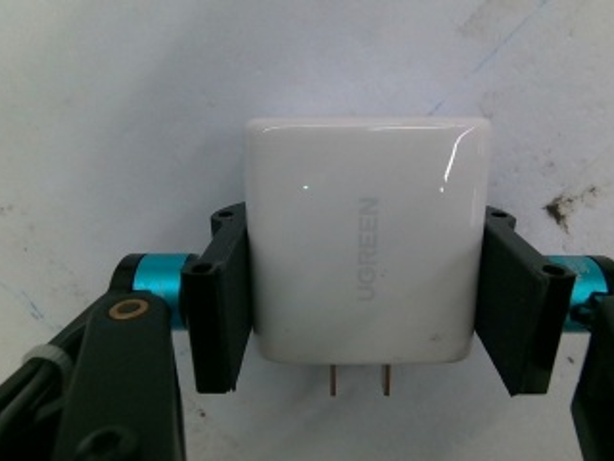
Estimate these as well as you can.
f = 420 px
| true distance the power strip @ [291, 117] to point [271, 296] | no power strip visible |
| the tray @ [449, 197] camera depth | not visible |
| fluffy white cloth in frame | NO |
| camera range to the white UGREEN charger @ [365, 250] | 72mm |
